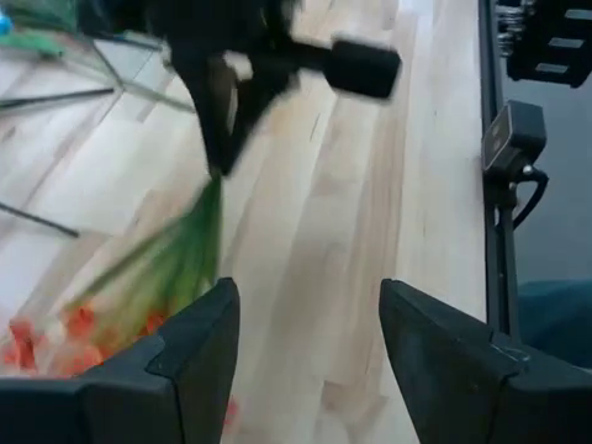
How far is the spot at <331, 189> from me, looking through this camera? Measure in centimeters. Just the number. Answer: 34.2
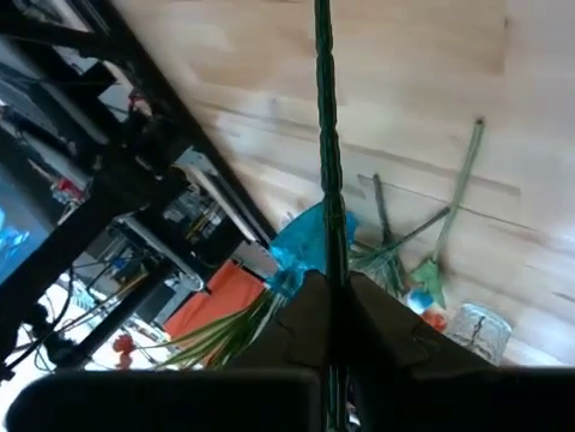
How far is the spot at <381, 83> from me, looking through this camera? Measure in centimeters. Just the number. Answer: 27.0
